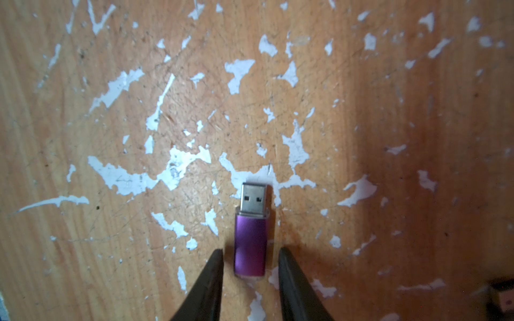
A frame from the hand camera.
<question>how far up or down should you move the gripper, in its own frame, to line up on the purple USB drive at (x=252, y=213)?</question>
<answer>up 0.023 m</answer>
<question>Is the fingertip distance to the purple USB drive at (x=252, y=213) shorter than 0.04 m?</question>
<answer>yes</answer>
